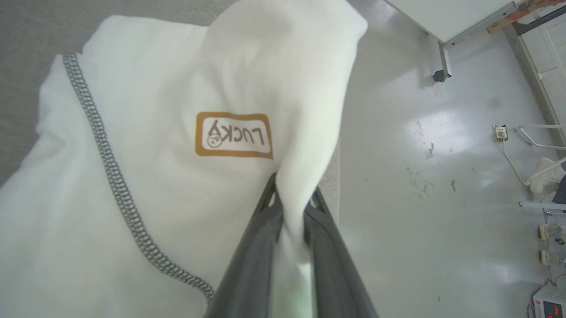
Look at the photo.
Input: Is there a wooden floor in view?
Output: no
Input: The shiny pale floor at (398, 221) is how far from the camera? Use a full sentence.
Output: Seen from the camera, the shiny pale floor at (398, 221) lies at a depth of 31.4 inches.
Input: how far apart the point at (441, 147) and the point at (361, 77)
Use a full sentence.
Output: The estimated distance from the point at (361, 77) to the point at (441, 147) is 21.3 inches.
Input: Measure the point at (472, 183) to the point at (409, 55), straight line. Use a full sentence.
Output: The straight-line distance between the point at (472, 183) and the point at (409, 55) is 28.6 inches.
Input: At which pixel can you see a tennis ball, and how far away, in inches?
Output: The camera can't see the tennis ball from here.
